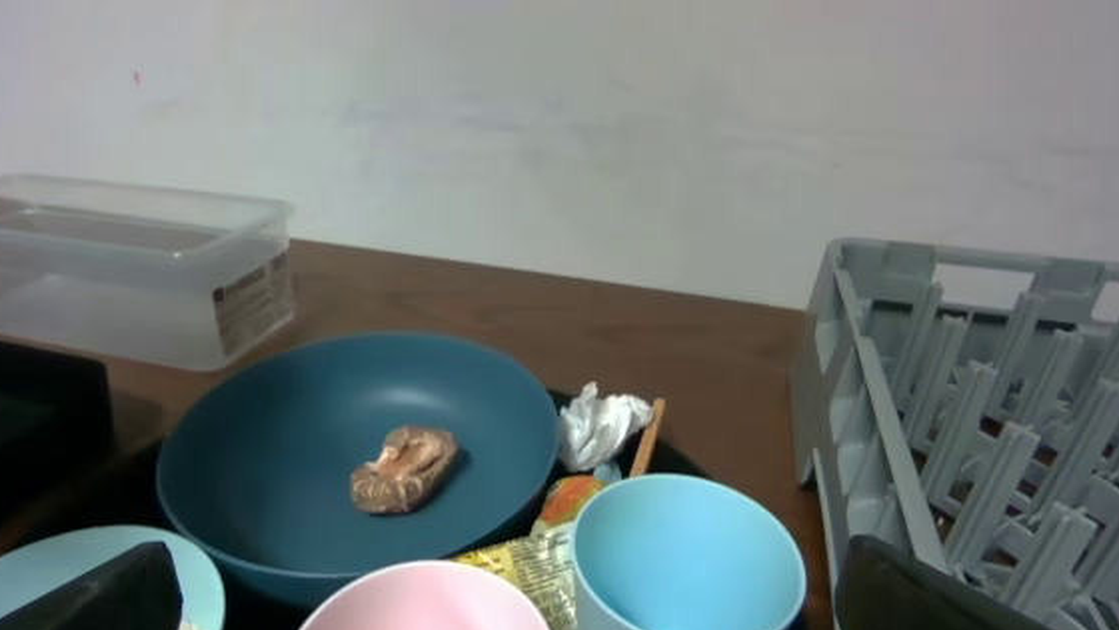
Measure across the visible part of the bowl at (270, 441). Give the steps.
Actual span ≈ 19.5 cm
Edge pixels: (174, 525), (545, 389)
Apparent span = √((545 − 174)² + (525 − 389)²) = 395 px
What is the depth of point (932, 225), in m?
0.514
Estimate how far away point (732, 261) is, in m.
0.584
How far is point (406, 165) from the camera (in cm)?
65.4
